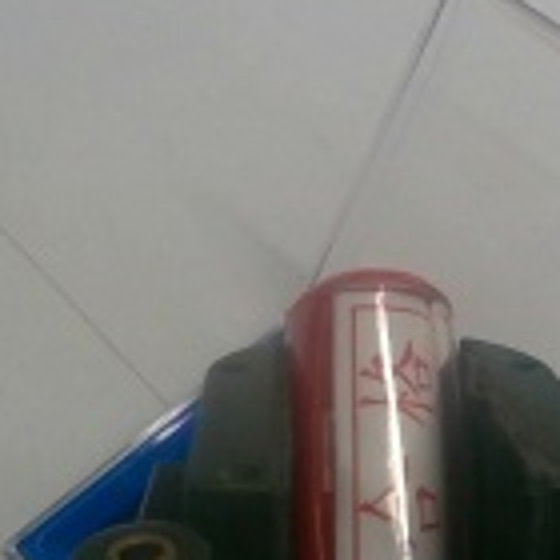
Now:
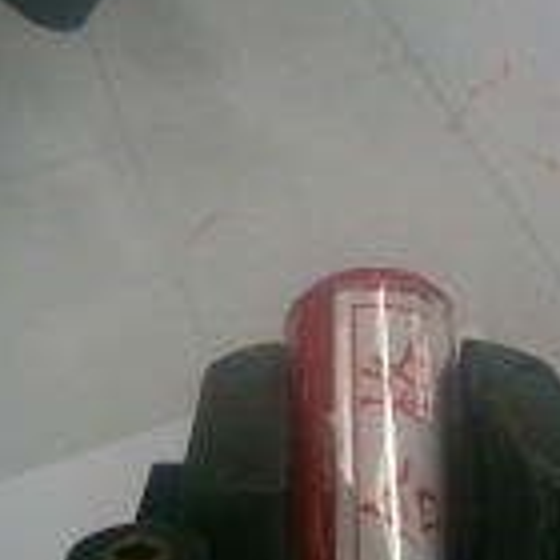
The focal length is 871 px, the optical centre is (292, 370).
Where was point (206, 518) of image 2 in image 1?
on the gripper
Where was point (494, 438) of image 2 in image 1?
on the gripper
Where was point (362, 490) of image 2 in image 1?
moved
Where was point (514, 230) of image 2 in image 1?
out of view
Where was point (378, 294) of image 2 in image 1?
moved
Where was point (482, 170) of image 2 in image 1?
out of view
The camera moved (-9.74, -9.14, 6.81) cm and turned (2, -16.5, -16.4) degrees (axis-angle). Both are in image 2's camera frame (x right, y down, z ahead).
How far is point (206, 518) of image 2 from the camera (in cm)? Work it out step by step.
Match in image 1: it moves with the camera, so can't triangulate
Depth by eye ≈ 7.7 cm
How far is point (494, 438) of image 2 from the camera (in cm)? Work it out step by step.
Match in image 1: it moves with the camera, so can't triangulate
Depth by eye ≈ 8.8 cm
